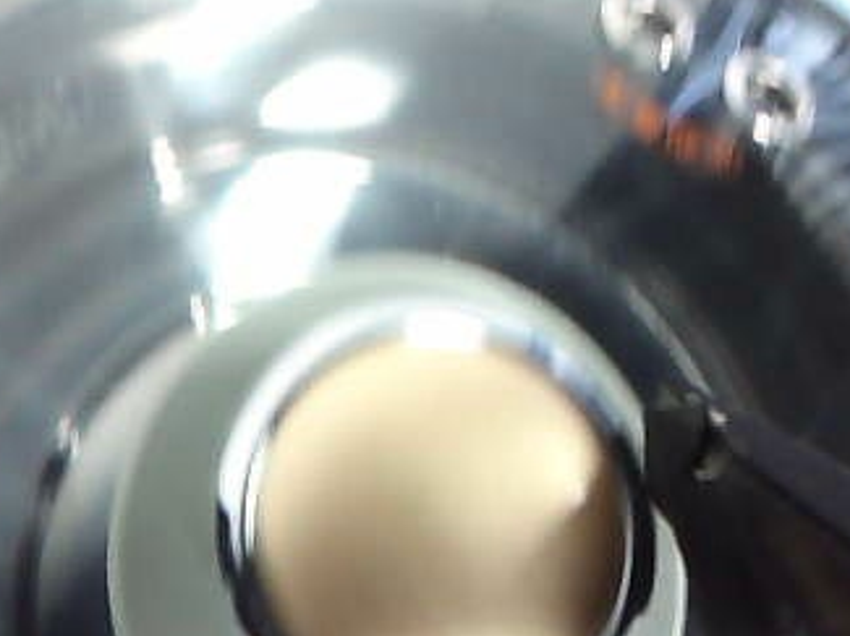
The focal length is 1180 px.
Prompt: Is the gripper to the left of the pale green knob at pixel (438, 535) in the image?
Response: yes

